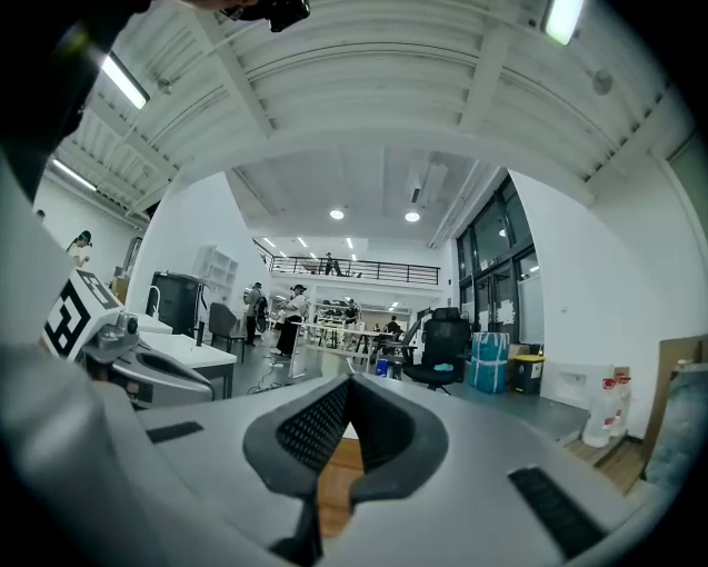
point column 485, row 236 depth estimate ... 4.036 m
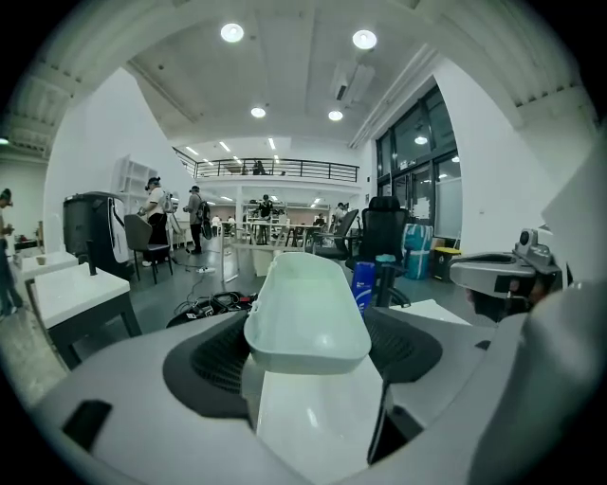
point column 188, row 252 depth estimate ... 2.673 m
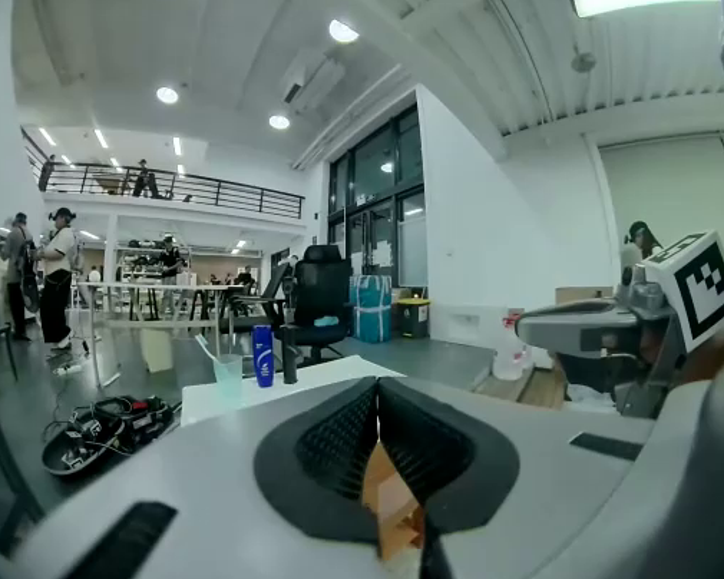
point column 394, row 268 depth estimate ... 3.998 m
